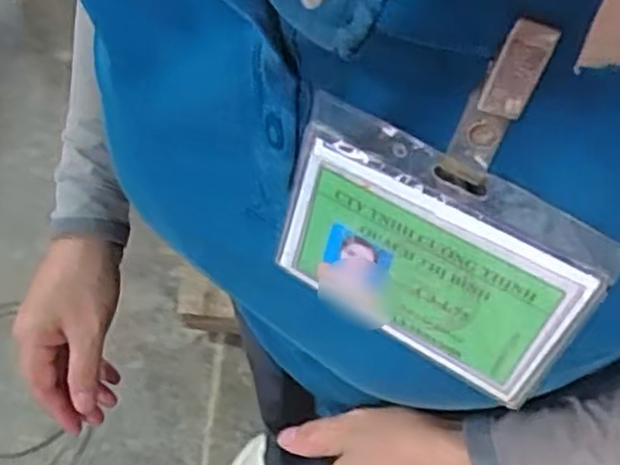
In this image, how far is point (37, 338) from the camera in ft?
1.493

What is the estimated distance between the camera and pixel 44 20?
5.447ft

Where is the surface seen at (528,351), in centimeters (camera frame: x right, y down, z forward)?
(6.9, 3.8, 24.3)

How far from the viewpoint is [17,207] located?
1573 mm

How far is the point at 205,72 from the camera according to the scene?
0.937 feet

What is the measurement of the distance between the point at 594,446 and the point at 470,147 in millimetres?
188

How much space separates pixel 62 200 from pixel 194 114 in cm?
20.5

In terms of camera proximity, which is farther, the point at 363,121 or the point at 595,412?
the point at 595,412

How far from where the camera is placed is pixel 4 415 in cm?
133.3

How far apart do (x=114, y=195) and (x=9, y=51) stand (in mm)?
1497

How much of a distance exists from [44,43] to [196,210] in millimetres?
1489

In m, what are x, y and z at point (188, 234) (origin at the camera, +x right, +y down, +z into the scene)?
(-0.052, 0.001, 0.328)

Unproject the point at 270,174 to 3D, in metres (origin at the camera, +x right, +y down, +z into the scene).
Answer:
(-0.015, -0.022, 0.282)

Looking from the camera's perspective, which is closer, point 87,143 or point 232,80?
point 232,80

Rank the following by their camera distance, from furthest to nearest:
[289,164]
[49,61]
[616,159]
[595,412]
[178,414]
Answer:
[49,61] > [178,414] > [595,412] > [289,164] > [616,159]

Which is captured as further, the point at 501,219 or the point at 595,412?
the point at 595,412

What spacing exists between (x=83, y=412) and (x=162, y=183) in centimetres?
22.0

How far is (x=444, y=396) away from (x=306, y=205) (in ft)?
0.365

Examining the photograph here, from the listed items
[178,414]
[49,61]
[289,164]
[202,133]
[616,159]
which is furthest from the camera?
[49,61]

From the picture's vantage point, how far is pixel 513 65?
0.177 meters

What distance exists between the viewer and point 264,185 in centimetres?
28.5

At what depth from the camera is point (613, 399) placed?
0.343 m

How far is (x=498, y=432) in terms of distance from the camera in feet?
1.151
